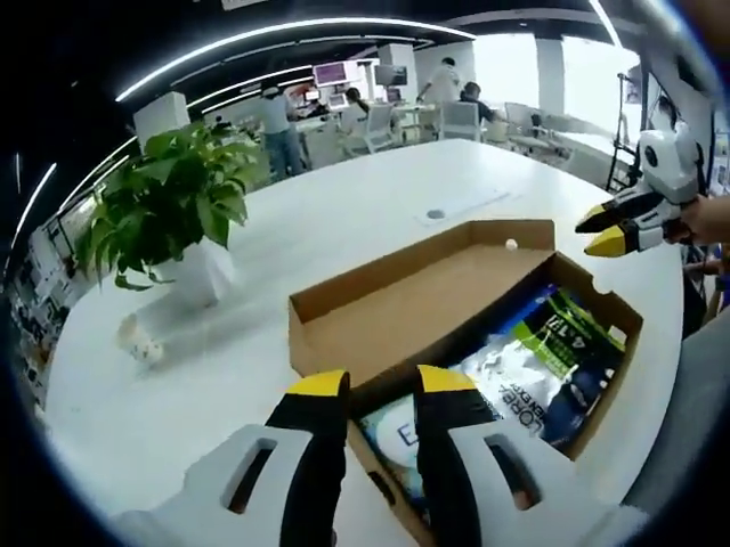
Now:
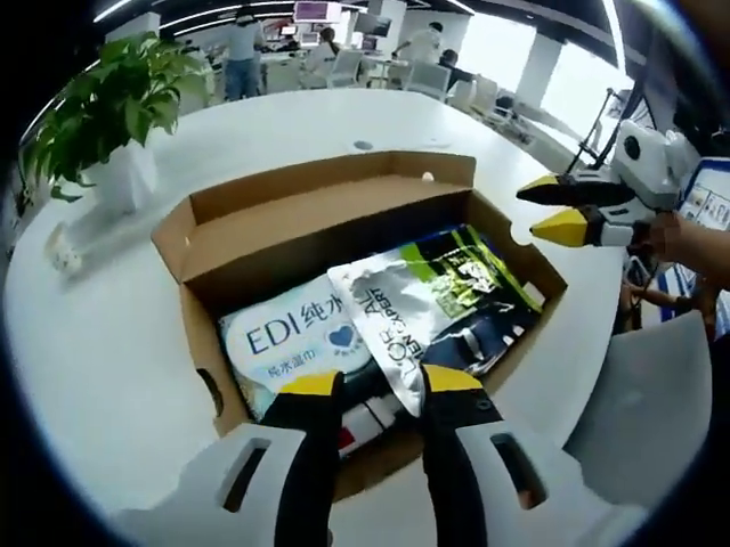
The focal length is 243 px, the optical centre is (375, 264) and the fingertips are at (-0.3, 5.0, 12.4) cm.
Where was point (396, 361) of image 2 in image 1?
[526, 426]
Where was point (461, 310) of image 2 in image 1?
[567, 370]
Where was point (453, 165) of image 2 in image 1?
[534, 231]
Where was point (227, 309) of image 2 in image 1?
[369, 408]
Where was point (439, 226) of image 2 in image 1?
[534, 292]
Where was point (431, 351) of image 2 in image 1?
[550, 410]
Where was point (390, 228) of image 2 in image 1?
[500, 310]
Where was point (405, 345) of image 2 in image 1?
[532, 411]
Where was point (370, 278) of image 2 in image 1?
[495, 363]
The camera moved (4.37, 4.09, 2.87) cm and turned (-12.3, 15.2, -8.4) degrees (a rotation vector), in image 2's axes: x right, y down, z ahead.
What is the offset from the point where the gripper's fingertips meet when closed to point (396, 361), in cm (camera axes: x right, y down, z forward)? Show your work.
In image 1: (526, 426)
Lens distortion: too large to triangulate
Estimated depth ~ 14.0 cm
Right of the camera ~ 1.3 cm
Down from the camera ~ 6.0 cm
Offset = (right, down, depth) - fingertips = (1.3, 6.0, 14.0) - (-0.3, 5.0, 12.4) = (1.6, 1.0, 1.6) cm
Would the fingertips close on that exact spot? no
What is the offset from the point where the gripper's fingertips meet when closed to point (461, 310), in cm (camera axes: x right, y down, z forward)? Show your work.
In image 1: (567, 370)
Lens distortion: too large to triangulate
Estimated depth ~ 17.3 cm
Right of the camera ~ 6.5 cm
Down from the camera ~ 3.5 cm
Offset = (right, down, depth) - fingertips = (6.5, 3.5, 17.3) - (-0.3, 5.0, 12.4) = (6.8, -1.5, 4.9) cm
Would the fingertips close on that exact spot? no
